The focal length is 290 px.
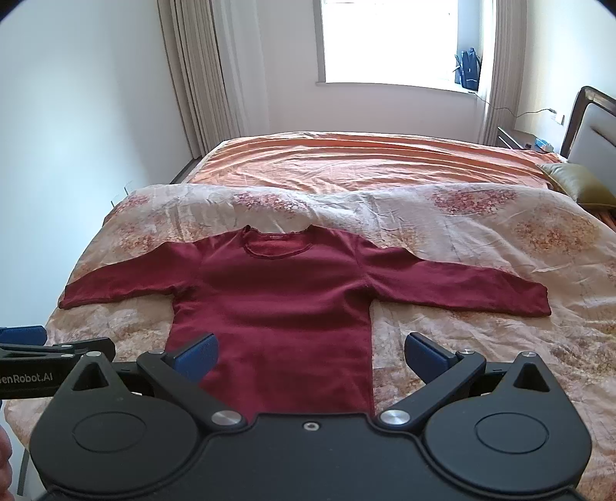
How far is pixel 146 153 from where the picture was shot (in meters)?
1.888

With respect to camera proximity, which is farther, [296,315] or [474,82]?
[474,82]

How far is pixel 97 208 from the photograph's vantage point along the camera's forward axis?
1443 millimetres

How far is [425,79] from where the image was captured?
215.6 cm

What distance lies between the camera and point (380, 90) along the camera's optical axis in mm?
2095

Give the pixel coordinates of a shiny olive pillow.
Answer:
[578, 183]

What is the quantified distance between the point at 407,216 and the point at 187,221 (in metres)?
0.574

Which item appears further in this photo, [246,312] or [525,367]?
[246,312]

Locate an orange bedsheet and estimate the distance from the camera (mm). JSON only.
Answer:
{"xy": [366, 158], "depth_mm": 1180}

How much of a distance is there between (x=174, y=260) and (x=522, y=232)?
838 mm

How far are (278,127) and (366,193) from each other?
79.55 inches

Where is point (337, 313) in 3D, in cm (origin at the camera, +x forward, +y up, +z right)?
(50.1, -8.9, 4.0)

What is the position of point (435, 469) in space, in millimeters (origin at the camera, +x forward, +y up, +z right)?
(39, -38, 22)

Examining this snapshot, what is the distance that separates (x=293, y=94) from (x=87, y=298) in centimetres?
232.7

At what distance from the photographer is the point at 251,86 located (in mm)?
2121

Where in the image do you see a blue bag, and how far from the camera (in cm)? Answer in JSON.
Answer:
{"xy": [468, 69], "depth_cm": 196.3}

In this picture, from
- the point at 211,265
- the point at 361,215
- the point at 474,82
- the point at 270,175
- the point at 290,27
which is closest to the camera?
the point at 211,265

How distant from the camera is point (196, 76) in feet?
6.550

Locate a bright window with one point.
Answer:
(389,39)

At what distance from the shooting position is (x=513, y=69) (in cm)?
151.5

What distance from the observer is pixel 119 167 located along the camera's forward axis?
1.611 metres
